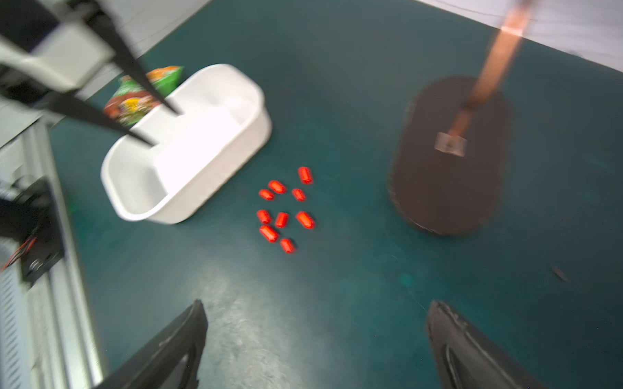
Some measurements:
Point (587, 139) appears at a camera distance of 28.6cm.
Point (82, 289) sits 36.2cm from the camera.
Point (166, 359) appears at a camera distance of 7.6cm.
